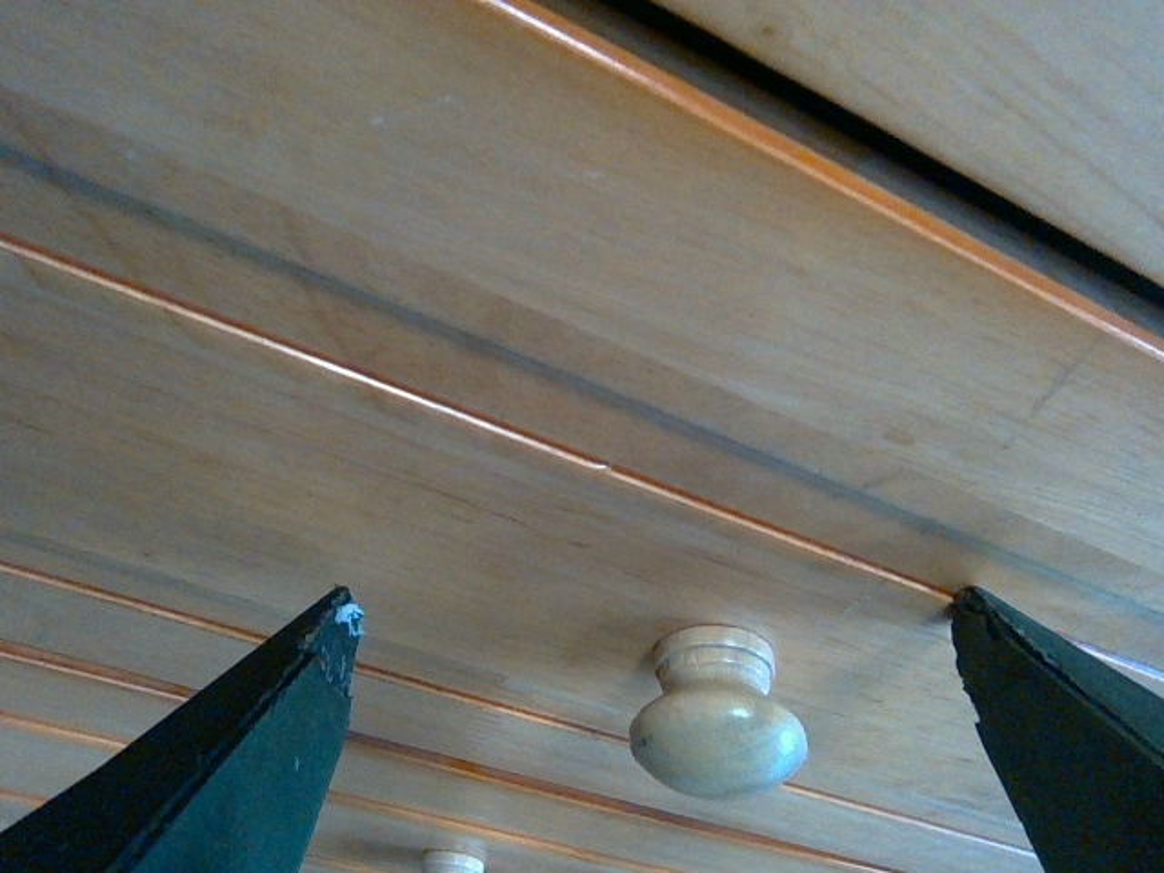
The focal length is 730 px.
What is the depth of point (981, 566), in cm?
9.4
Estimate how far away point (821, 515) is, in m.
0.09
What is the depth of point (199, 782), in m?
0.06
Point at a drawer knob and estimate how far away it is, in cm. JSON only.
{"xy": [719, 733], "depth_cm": 9.8}
